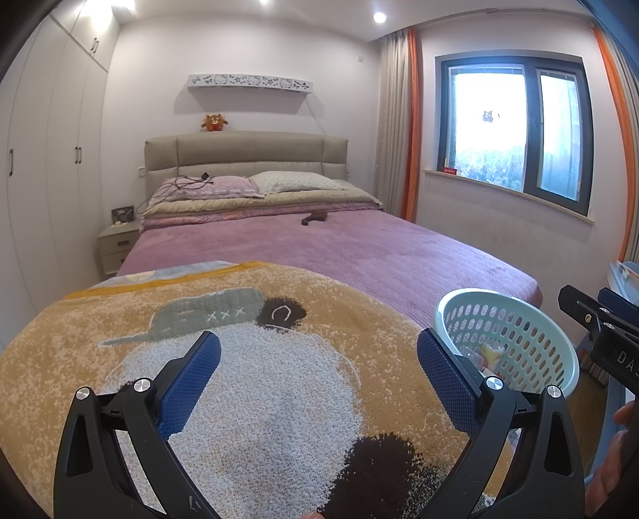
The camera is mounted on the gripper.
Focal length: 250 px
<question>For this image, is the camera closer to pixel (x=363, y=447) or not, when compared with pixel (x=325, y=378)? Write 1 for yes and 0 for no.</question>
<answer>1</answer>
<question>Given pixel (x=266, y=255) and pixel (x=174, y=310), return the one closer to the camera.</question>
<answer>pixel (x=174, y=310)</answer>
<question>Answer this for the image: pixel (x=281, y=71) closer to the camera than pixel (x=215, y=219)? Write 1 for yes and 0 for no.</question>
<answer>0</answer>
<question>What's the camera's distance to pixel (x=513, y=164)? [centimetres] Digits only.</question>
<answer>134.6</answer>
<question>From pixel (x=325, y=378), how far is pixel (x=266, y=255)? [centimetres] Digits only.</question>
<answer>75.8</answer>
